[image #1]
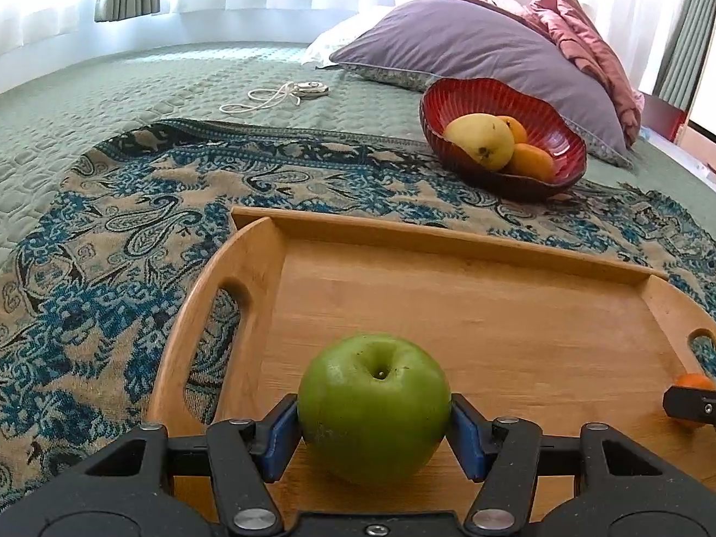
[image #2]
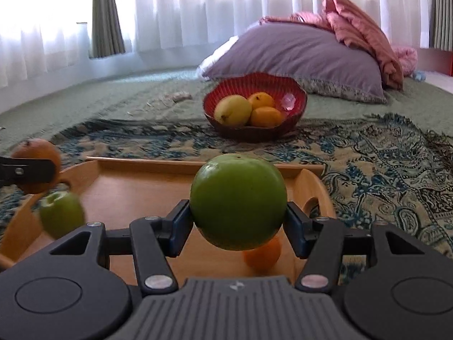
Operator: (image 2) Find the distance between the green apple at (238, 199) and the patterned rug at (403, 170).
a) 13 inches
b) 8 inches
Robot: a) 13 inches
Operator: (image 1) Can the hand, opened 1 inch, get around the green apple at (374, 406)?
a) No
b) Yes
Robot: a) No
